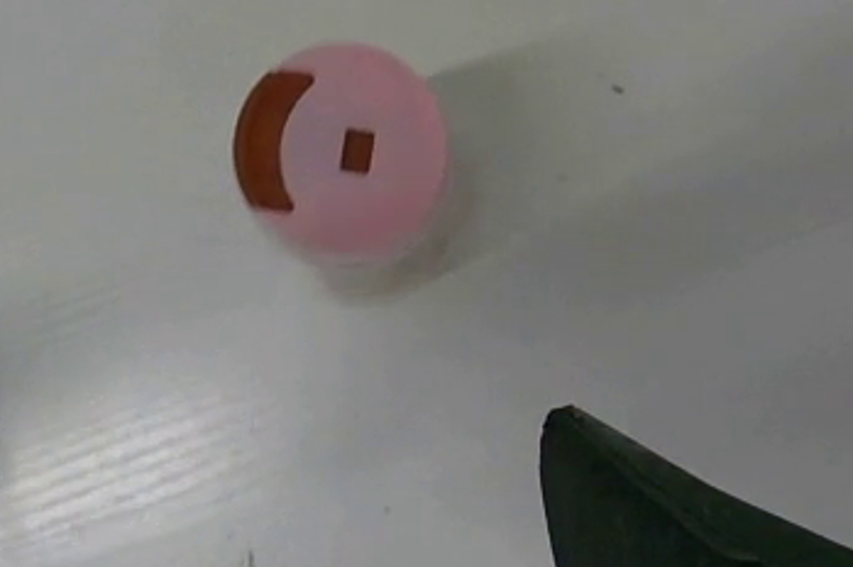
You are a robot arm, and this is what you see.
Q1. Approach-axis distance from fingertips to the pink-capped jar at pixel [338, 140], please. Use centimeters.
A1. 7.7 centimetres

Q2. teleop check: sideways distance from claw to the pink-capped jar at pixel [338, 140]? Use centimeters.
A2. 1.4 centimetres to the right

